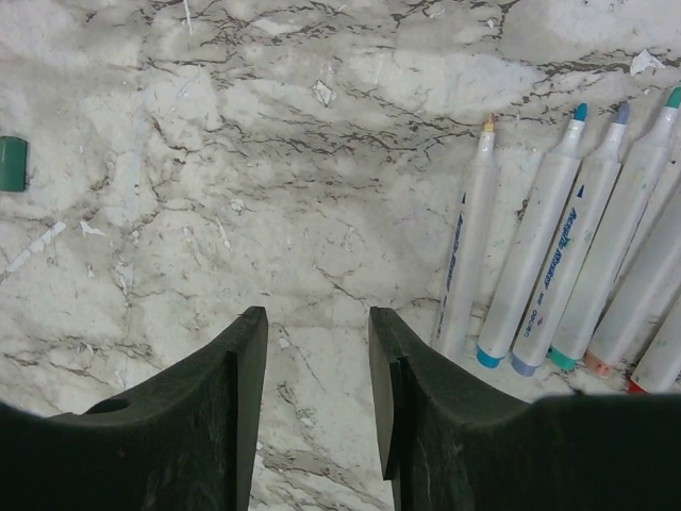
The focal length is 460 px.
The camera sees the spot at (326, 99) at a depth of 204 mm.
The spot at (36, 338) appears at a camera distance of 296 mm.
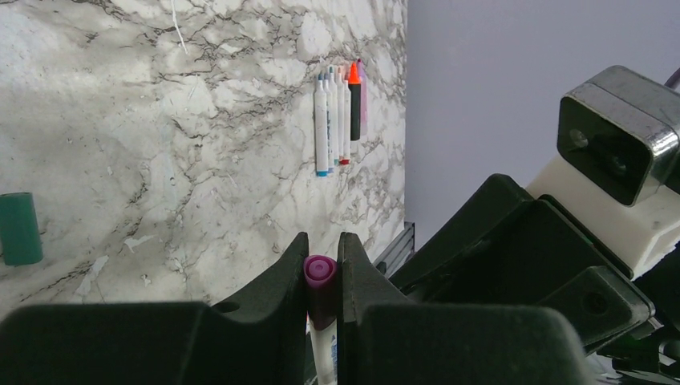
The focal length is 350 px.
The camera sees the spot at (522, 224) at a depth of 164 mm.
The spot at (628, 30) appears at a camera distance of 584 mm.
